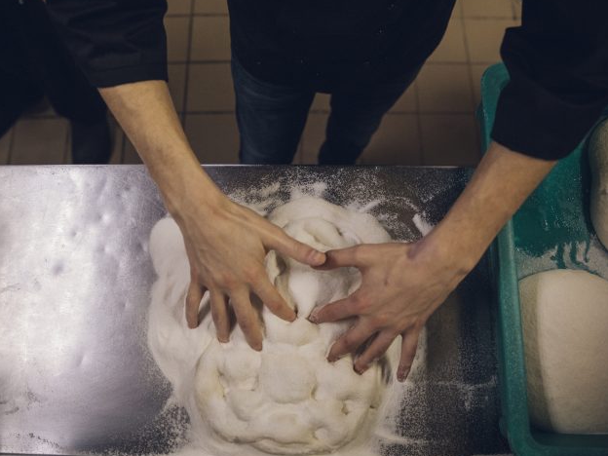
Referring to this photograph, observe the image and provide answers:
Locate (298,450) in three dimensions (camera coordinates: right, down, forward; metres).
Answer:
(-0.01, 0.36, 0.82)

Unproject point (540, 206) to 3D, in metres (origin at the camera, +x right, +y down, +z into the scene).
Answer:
(0.46, -0.04, 0.98)

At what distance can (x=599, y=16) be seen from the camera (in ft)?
1.72

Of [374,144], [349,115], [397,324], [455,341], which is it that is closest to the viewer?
[397,324]

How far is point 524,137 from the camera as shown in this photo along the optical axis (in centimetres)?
61

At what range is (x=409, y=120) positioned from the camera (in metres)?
1.85

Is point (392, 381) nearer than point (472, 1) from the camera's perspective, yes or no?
Yes

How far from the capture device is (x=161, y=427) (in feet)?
2.78

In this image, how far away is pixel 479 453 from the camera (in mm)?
834

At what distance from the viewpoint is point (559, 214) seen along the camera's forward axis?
980 mm

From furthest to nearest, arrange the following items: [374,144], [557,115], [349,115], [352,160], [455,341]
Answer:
[374,144], [352,160], [349,115], [455,341], [557,115]

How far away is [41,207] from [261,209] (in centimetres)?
43

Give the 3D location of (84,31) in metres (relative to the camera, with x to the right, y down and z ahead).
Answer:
(-0.29, -0.26, 0.67)

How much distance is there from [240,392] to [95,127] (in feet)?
4.06

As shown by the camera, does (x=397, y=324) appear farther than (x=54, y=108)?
No

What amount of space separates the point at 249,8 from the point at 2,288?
675 mm

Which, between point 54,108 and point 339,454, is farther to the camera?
point 54,108

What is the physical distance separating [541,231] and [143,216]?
2.51 feet

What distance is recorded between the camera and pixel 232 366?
0.81 metres

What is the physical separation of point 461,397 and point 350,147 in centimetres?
76

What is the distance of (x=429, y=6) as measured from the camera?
0.83 m

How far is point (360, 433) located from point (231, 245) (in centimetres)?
38

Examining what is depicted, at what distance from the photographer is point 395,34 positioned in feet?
2.80
